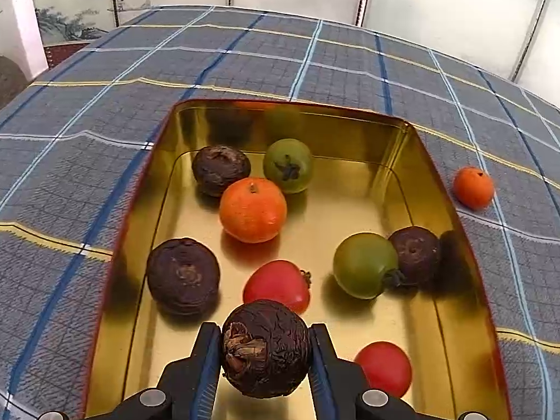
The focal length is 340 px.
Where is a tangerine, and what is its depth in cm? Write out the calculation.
Location: (252, 204)
Endpoints: (219, 207), (286, 213)
Span in pixels = sqrt((286 - 219)^2 + (213 - 207)^2) = 67 px
Physical span ≈ 3.9 cm
Depth = focal length * physical span / span in pixels = 340 * 3.9 / 67 = 19.8 cm
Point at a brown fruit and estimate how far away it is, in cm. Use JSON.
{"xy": [267, 355], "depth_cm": 10.3}
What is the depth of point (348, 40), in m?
0.47
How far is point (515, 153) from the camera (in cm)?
31.6
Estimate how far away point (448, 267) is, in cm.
17.8
